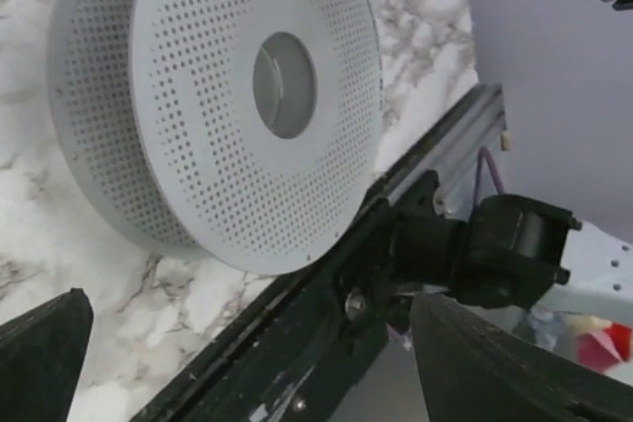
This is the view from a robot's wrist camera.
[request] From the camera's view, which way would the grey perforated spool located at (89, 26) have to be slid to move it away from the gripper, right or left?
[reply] left
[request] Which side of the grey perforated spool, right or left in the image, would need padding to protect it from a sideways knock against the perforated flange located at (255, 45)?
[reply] right
